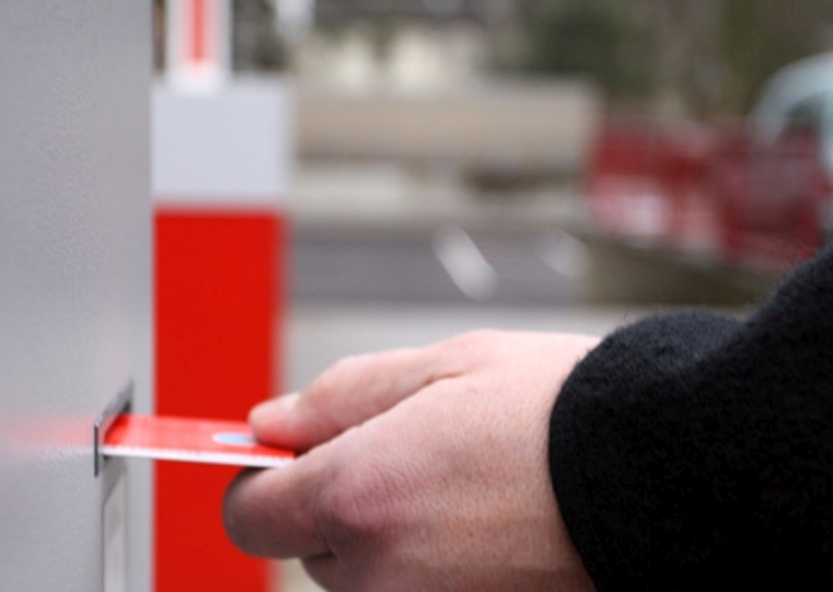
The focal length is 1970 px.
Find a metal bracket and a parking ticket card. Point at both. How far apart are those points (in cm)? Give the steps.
Metal bracket: at (108, 422), depth ≈ 55.8 cm
Parking ticket card: at (189, 441), depth ≈ 57.9 cm
Gap in the image plane ≈ 2.2 cm
Depth gap = 57.9 - 55.8 = 2.1 cm
Straight-line distance = √(gap in the image plane² + depth gap²) = √(2.2² + 2.1²) = 3.0 cm
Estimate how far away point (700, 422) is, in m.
0.521
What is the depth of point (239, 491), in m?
0.628
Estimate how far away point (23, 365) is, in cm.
46.2
